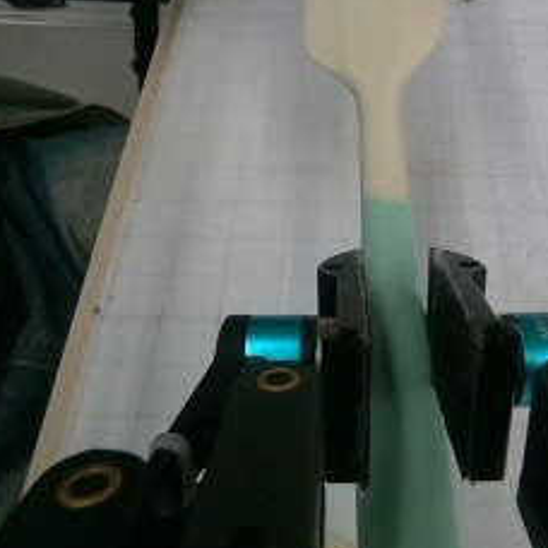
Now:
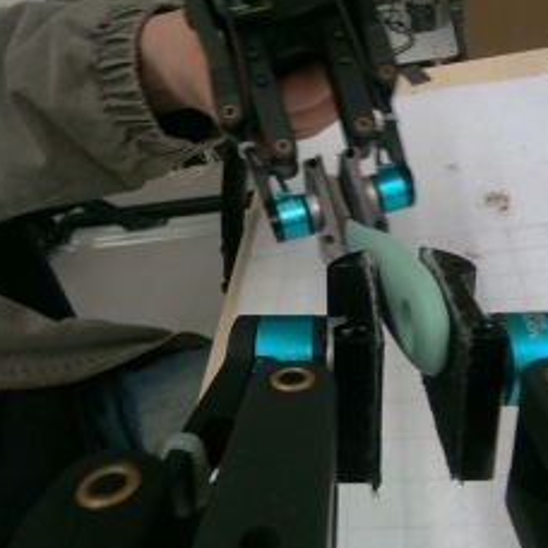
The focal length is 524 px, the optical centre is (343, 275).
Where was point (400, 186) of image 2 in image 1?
out of view
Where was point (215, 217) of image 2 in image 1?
[123, 8]
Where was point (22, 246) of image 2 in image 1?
out of view
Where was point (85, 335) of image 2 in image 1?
out of view
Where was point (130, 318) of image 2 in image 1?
hidden
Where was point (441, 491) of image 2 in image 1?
hidden
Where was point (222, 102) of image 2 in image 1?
out of view
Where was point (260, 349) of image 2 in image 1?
on the gripper
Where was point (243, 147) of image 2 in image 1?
out of view
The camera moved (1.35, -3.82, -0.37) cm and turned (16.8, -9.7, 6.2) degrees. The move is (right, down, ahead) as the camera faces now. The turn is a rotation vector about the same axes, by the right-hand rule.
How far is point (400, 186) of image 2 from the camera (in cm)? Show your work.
Match in image 1: out of view, so can't triangulate
Depth by eye ≈ 18.5 cm
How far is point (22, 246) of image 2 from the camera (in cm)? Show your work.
Match in image 1: out of view, so can't triangulate
Depth by eye ≈ 45.2 cm
